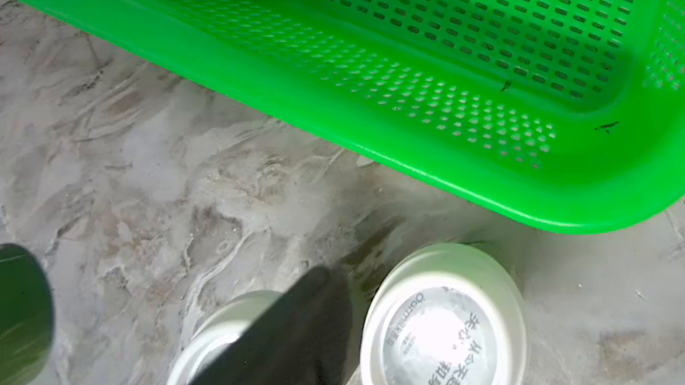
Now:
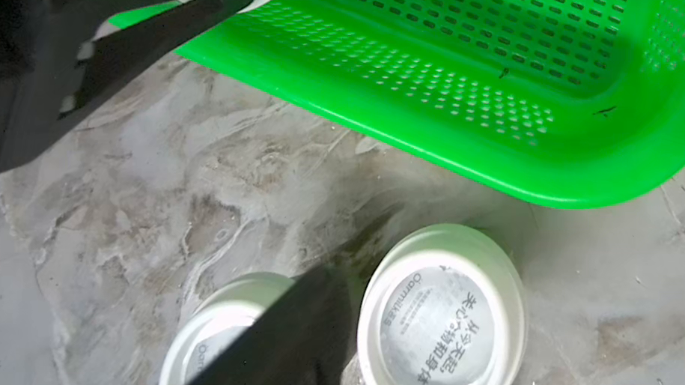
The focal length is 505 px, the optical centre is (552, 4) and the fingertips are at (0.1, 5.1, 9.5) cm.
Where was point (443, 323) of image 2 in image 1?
[446, 344]
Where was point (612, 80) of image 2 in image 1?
[614, 94]
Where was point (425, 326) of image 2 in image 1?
[428, 347]
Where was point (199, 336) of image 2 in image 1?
[204, 351]
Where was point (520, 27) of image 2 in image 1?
[522, 40]
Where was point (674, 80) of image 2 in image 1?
[678, 101]
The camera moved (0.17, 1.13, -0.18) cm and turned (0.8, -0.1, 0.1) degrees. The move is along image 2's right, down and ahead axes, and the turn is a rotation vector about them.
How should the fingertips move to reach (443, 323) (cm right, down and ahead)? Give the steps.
In image 1: (446, 344)
Lens distortion: small
With the camera's turn undone = (446, 344) rotated by (-0.8, 0.1, -0.1) degrees = (447, 354)
Parallax in y = 354 - 323 = 31 px
Pixels from centre = 354 - 4 = 350 px
Depth = (focal length * move down - pixels from centre * move ahead) / parallax = (505 * 1.13 - 350 * (-0.18)) / 31 = (570.65 - (-63)) / 31 = 633.65 / 31 = 20.4 cm
Right of the camera ≈ -4.4 cm
Down from the camera ≈ 12.0 cm
Offset = (right, down, depth) - fingertips = (-4.4, 12.0, 20.4) - (0.1, 5.1, 9.5) = (-4.5, 6.9, 10.9) cm
Would the fingertips close on that exact spot? no
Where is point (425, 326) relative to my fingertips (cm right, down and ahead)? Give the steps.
In image 1: (428, 347)
Lens distortion: small
With the camera's turn undone = (428, 347) rotated by (-0.8, 0.1, -0.1) degrees = (428, 357)
Parallax in y = 357 - 326 = 31 px
Pixels from centre = 357 - 4 = 353 px
Depth = (focal length * move down - pixels from centre * move ahead) / parallax = (505 * 1.13 - 353 * (-0.18)) / 31 = (570.65 - (-63.54)) / 31 = 634.19 / 31 = 20.5 cm
Right of the camera ≈ -5.2 cm
Down from the camera ≈ 12.2 cm
Offset = (right, down, depth) - fingertips = (-5.2, 12.2, 20.5) - (0.1, 5.1, 9.5) = (-5.3, 7.1, 11.0) cm
Would the fingertips close on that exact spot? no
